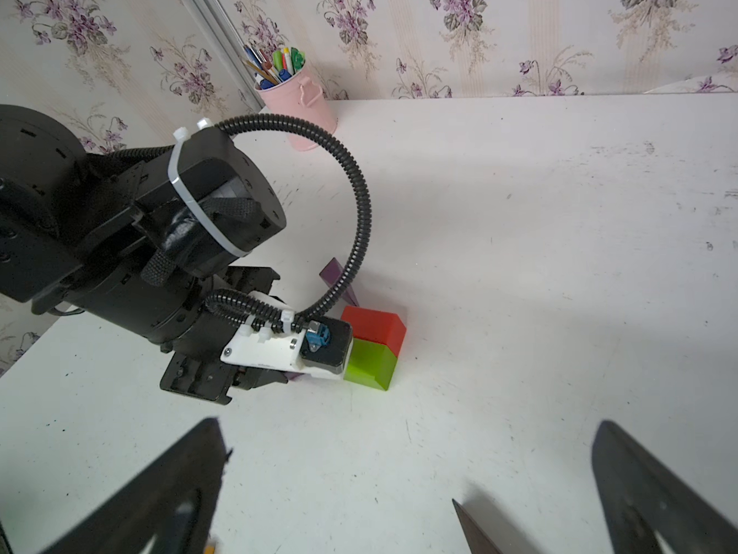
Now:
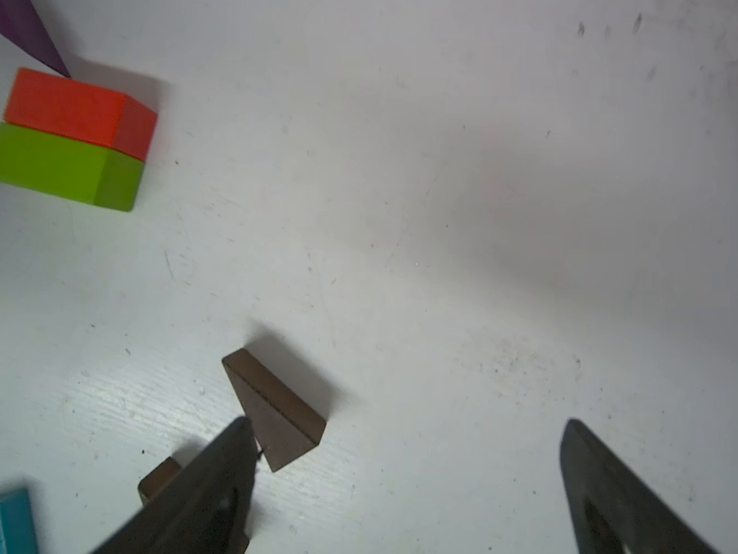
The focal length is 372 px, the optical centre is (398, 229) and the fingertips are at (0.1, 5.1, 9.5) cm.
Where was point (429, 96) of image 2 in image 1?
[589, 303]
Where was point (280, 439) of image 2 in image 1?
out of view
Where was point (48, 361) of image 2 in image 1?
[324, 503]
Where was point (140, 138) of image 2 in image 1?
[397, 342]
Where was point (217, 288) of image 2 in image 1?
[441, 451]
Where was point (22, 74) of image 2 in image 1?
[345, 308]
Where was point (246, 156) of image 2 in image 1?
[460, 351]
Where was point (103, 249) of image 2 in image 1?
[367, 417]
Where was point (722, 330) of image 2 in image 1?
out of view
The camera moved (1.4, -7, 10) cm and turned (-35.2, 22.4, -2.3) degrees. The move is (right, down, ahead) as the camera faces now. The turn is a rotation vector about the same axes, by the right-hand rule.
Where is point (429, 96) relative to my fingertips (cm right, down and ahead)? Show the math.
Match in image 1: (589, 303)
Lens distortion: small, but non-square pixels can throw off triangulation
Estimated depth ≈ 24.6 cm
Right of the camera ≈ 2.1 cm
Down from the camera ≈ -8.2 cm
From the fingertips = (right, down, depth) − fingertips = (2.1, -8.2, 24.6) − (0.1, 5.1, 9.5) = (2.0, -13.3, 15.1) cm
Would the fingertips close on that exact spot? no
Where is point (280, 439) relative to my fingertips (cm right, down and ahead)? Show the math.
Match in image 1: out of view, so can't triangulate
Estimated depth ≈ 19.0 cm
Right of the camera ≈ -6.0 cm
Down from the camera ≈ 10.0 cm
From the fingertips = (right, down, depth) − fingertips = (-6.0, 10.0, 19.0) − (0.1, 5.1, 9.5) = (-6.1, 4.9, 9.5) cm
Would the fingertips close on that exact spot? no
